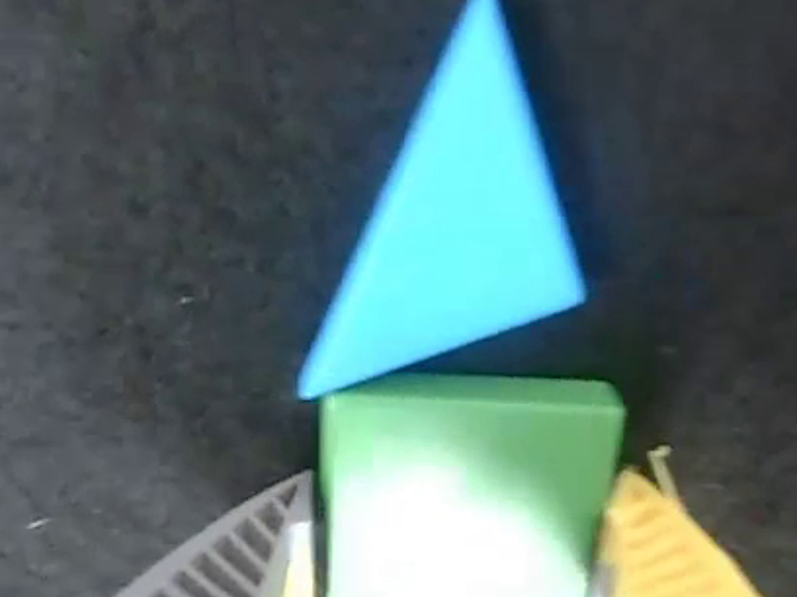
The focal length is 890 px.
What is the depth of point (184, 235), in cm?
10.2
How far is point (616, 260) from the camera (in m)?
0.102
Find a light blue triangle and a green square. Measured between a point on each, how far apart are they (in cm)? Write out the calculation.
Light blue triangle: pixel (463, 256), depth ≈ 10.0 cm
Green square: pixel (467, 484), depth ≈ 11.2 cm
Gap across the image ≈ 2.7 cm
Depth gap = 11.2 - 10.0 = 1.2 cm
Total distance = √(gap across the image² + depth gap²) = √(2.7² + 1.2²) = 3.0 cm
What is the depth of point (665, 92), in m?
0.093
